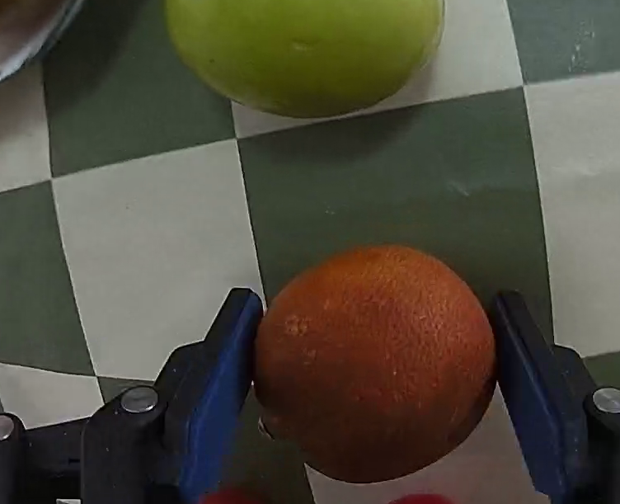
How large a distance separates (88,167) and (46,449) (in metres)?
0.11

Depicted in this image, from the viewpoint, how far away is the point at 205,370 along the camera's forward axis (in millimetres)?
92

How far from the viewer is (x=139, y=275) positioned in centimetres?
16.0

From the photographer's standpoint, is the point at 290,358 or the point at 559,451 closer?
the point at 559,451

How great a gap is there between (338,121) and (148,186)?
64mm

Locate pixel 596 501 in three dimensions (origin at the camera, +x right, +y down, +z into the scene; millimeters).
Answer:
(40, 39, 60)

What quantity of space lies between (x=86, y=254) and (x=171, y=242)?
3.9cm

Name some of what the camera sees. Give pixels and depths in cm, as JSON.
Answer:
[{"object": "dark orange fruit", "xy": [378, 361], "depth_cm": 9.4}]

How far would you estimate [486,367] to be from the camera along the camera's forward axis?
100 mm

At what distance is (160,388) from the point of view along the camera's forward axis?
88mm

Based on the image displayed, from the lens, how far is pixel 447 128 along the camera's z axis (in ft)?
0.39

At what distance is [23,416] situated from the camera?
0.20 meters

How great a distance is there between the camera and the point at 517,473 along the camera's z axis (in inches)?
5.22

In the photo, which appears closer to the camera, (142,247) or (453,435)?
(453,435)

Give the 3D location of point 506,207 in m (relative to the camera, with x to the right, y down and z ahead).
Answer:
(0.049, -0.010, 0.119)

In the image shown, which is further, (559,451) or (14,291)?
(14,291)

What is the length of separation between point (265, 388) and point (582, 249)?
83 mm

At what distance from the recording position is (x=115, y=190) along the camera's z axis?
15.7 cm
